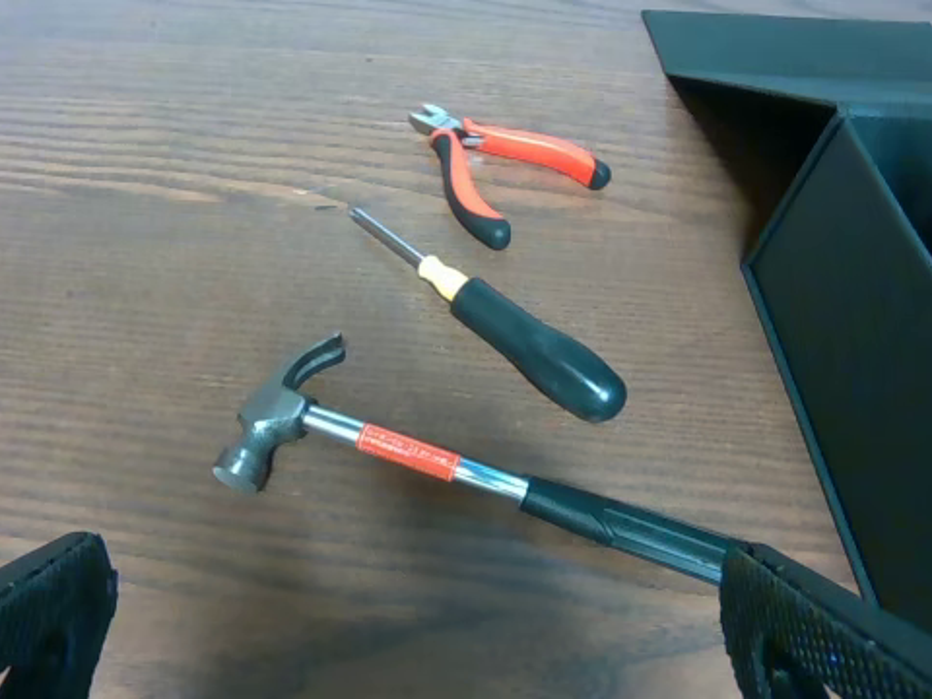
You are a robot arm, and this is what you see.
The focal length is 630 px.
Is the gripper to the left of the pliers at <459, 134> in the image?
Yes
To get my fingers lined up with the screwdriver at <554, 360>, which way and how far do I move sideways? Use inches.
Right: 1.9in
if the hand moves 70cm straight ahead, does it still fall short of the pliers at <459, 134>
No
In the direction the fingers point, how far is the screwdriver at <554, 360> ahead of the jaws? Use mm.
136mm
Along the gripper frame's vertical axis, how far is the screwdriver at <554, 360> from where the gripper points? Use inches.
Down: 1.3in
